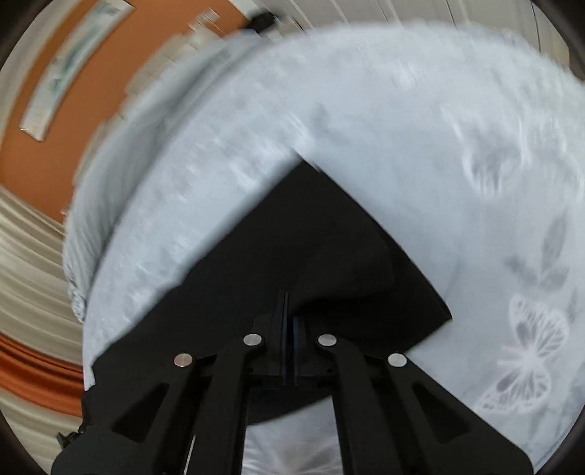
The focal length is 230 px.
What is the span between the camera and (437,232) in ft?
0.384

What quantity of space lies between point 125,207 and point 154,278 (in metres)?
0.701

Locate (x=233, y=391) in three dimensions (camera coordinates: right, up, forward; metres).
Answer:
(-0.017, -0.043, 0.053)

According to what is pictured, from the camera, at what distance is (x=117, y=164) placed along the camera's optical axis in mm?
673

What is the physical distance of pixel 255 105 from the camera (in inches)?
14.18

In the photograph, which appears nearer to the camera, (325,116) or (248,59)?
(325,116)

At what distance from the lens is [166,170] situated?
538 millimetres

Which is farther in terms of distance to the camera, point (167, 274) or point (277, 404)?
point (167, 274)

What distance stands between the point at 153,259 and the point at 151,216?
16.1 centimetres

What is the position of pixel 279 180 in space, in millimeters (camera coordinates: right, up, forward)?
(-11, 60, 220)

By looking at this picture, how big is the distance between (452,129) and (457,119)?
16 mm

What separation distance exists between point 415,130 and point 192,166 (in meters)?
0.403

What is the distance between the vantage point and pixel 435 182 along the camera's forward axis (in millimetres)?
128

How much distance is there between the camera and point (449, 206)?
117mm

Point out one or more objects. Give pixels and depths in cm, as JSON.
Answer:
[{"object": "pants", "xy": [311, 249], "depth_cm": 16.3}]

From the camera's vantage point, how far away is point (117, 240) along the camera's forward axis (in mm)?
631

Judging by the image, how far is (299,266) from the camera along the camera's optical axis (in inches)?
6.42

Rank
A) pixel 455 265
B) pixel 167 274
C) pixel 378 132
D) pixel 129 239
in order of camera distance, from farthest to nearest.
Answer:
pixel 129 239 → pixel 167 274 → pixel 378 132 → pixel 455 265
